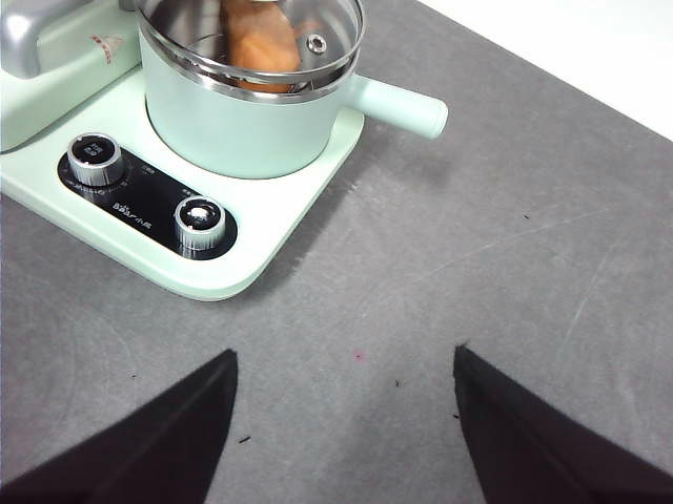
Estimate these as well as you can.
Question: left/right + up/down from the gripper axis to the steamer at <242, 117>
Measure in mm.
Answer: left by 69 millimeters, then up by 41 millimeters

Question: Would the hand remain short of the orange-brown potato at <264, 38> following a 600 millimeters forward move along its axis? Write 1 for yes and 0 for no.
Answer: 0

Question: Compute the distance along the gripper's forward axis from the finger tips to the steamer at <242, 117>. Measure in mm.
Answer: about 224 millimeters

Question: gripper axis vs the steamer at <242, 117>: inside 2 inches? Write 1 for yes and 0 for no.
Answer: 0

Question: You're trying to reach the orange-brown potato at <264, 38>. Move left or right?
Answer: left

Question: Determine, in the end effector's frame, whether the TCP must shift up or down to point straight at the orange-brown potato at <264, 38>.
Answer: up

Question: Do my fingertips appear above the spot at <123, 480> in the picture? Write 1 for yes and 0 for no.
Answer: 1

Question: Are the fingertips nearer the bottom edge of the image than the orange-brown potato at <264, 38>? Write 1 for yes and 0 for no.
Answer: 1

